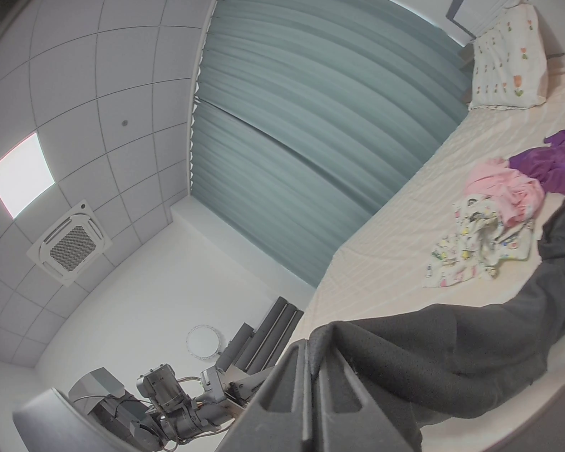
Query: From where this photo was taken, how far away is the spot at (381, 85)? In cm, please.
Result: Roughly 111.8 cm from the viewpoint.
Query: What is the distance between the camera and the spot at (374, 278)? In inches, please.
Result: Roughly 28.1 in from the viewpoint.
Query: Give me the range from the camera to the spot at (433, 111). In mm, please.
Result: Close to 1004 mm.
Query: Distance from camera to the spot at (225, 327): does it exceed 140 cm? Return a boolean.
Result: True
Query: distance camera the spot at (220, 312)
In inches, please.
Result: It's 103.1 in away.
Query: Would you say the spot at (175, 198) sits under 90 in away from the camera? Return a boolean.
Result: False
